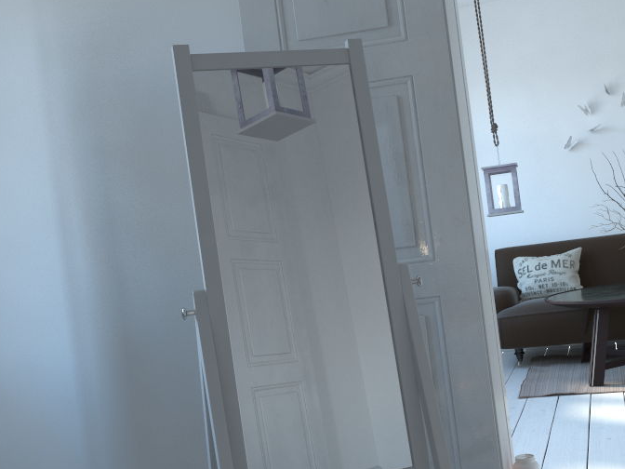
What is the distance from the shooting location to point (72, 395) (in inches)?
127

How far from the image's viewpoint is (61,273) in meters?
3.24

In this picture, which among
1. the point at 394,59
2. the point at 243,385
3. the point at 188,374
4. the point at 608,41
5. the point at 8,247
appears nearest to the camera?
the point at 243,385

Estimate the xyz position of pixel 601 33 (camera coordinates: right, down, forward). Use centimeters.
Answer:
(224, -156, 631)

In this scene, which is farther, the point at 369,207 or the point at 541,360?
the point at 541,360

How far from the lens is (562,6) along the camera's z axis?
21.0 ft

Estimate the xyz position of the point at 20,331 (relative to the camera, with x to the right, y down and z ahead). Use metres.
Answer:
(-1.14, 0.38, 3.31)

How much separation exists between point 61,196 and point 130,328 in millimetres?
580

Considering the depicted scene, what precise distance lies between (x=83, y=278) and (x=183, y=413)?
65cm

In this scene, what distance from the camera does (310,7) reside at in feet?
8.93

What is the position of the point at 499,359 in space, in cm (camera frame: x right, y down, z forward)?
(68, 45, 293)

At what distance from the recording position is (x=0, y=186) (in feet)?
10.9

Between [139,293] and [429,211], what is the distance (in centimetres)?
117

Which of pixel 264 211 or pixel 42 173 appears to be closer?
pixel 264 211

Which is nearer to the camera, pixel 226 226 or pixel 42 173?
pixel 226 226

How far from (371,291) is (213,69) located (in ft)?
2.21

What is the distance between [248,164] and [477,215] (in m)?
1.08

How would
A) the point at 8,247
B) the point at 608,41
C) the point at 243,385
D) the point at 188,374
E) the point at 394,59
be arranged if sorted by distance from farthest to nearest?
the point at 608,41 → the point at 8,247 → the point at 188,374 → the point at 394,59 → the point at 243,385

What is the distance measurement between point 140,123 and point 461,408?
5.12 feet

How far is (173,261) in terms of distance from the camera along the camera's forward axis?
121 inches

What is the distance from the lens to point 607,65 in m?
6.29

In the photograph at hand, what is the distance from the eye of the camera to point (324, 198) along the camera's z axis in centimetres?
207

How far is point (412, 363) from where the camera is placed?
6.73ft
